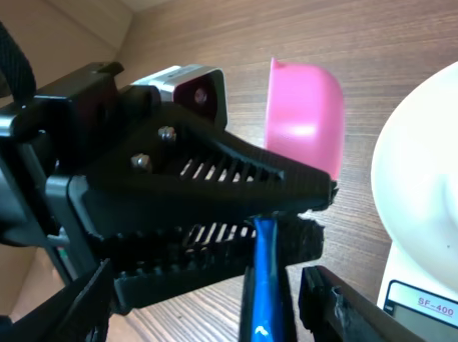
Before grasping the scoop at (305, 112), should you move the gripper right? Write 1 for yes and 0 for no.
1
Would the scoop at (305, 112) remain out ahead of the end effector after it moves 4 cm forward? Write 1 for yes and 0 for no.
1
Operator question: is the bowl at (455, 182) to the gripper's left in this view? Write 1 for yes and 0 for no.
0
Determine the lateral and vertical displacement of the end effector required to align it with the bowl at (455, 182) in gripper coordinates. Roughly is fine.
right by 19 cm, down by 5 cm
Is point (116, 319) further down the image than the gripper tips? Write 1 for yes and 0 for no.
1
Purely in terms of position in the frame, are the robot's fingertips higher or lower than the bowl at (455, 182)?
lower
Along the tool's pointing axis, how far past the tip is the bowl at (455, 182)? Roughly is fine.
15 cm
